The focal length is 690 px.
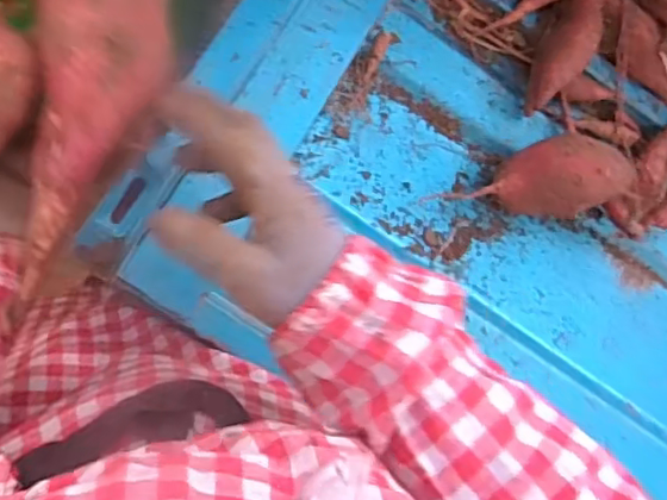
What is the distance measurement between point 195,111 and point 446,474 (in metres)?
0.212

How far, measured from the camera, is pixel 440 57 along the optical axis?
617 millimetres

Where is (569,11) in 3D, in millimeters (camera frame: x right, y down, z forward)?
(223, -229, 639)

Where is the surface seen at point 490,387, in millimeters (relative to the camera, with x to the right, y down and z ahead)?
(72, 60, 348)

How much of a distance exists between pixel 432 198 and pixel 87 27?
13.69 inches

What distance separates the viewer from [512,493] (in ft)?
1.094

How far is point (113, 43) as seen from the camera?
0.371 meters

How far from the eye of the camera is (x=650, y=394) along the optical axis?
685 mm

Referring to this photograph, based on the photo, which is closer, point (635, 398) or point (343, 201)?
point (343, 201)

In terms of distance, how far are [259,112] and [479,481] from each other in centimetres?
31.9

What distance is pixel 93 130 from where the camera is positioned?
37.8 centimetres

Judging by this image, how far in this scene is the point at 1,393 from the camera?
0.490 metres

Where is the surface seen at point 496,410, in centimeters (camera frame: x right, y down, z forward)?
(7.3, 6.9, 34.1)

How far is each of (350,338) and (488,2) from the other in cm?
42.4

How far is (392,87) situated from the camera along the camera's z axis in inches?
23.92

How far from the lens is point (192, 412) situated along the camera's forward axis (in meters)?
0.422

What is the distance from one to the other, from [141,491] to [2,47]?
246 mm

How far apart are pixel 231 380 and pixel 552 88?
37.4 cm

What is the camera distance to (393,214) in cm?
60.6
